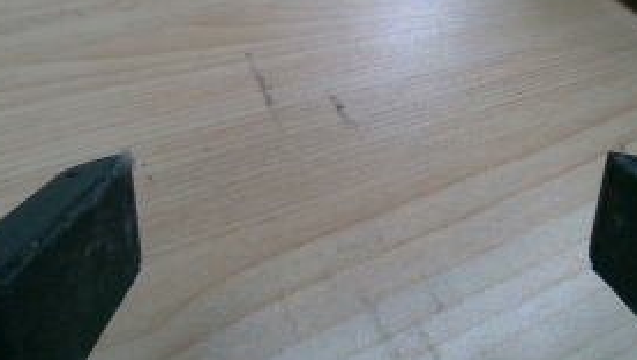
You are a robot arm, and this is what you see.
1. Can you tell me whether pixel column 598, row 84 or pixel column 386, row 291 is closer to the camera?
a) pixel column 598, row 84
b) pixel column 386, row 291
b
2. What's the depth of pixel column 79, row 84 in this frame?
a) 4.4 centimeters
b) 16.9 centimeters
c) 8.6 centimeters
b
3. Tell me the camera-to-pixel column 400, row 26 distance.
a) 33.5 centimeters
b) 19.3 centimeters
b
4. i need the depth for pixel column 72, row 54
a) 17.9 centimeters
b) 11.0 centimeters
a
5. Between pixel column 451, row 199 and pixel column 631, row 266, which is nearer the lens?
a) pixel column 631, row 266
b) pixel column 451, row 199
a
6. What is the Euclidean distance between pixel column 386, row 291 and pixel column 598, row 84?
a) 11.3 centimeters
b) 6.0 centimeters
a
